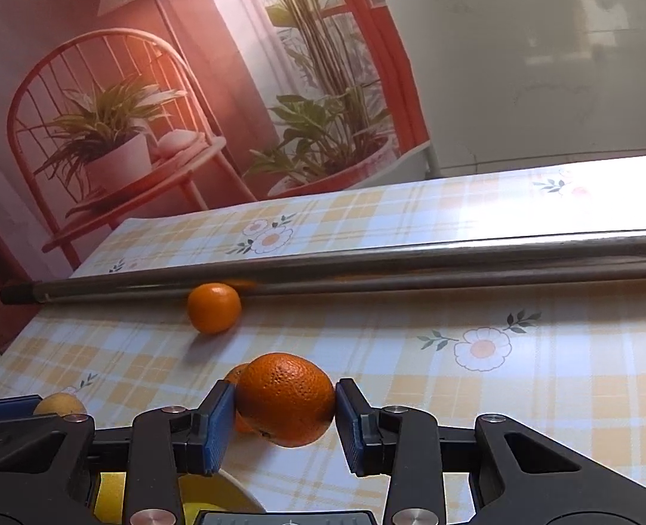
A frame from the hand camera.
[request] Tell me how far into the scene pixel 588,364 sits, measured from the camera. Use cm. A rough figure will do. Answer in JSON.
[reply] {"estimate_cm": 19}
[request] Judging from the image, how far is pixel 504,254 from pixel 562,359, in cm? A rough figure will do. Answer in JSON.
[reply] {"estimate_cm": 7}
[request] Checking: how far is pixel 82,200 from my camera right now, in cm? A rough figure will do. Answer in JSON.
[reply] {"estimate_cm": 83}
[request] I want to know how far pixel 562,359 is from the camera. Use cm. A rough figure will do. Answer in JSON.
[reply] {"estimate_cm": 20}
